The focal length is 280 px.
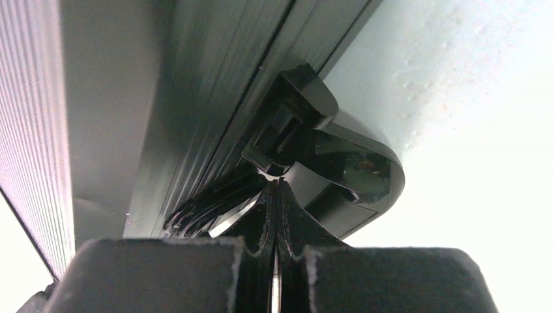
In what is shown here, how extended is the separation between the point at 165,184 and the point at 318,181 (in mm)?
65

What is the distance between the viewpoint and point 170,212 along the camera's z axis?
10.8 cm

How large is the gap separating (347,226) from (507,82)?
8.0 cm

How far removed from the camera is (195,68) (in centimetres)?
5.5

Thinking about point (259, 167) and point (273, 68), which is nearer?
point (273, 68)

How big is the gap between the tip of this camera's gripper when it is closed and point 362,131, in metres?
0.054

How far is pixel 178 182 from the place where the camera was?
0.091 metres

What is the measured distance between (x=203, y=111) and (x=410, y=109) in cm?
8.1

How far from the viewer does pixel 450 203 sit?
112 millimetres

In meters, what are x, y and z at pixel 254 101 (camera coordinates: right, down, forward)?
(-0.007, -0.016, 0.083)

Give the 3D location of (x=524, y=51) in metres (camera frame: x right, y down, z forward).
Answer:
(0.074, -0.032, 0.084)

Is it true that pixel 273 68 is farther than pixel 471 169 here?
No

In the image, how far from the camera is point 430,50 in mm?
99

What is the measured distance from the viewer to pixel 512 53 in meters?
0.086

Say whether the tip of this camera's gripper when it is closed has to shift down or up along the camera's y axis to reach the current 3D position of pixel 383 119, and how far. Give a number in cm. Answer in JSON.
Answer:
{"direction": "up", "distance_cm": 3.3}

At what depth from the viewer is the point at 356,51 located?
0.114 meters

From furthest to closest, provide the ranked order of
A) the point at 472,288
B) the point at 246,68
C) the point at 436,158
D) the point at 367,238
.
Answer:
the point at 367,238
the point at 436,158
the point at 246,68
the point at 472,288

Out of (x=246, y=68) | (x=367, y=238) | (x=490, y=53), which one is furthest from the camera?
(x=367, y=238)

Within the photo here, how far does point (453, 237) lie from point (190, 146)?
11.1cm

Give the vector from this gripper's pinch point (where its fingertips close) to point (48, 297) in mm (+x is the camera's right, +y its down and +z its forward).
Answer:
(-131, 64, 11)

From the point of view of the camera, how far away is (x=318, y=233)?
0.271 feet

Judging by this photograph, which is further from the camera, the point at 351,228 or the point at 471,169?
the point at 351,228

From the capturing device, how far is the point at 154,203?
0.090m

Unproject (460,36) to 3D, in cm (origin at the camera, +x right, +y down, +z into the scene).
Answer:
(6.0, -4.0, 9.2)

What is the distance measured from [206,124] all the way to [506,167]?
102 millimetres

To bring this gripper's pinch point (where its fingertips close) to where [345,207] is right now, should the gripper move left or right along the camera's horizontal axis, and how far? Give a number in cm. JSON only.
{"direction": "right", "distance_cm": 3.0}

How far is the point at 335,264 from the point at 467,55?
9.5cm
